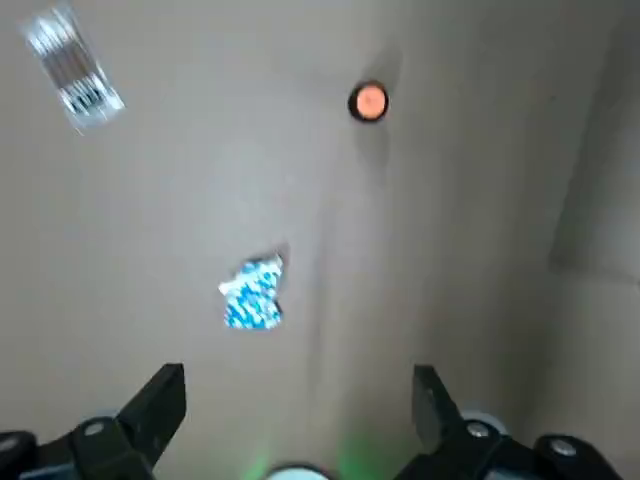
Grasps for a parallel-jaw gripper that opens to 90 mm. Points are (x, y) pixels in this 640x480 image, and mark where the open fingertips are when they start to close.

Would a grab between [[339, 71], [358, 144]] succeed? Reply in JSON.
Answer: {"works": false, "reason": "slips"}

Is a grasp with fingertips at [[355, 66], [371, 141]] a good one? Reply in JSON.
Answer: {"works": true}

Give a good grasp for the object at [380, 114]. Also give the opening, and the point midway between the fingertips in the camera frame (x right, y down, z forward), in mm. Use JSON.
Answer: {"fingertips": [[362, 75], [373, 131]], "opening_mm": 60, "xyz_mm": [51, -158, 430]}

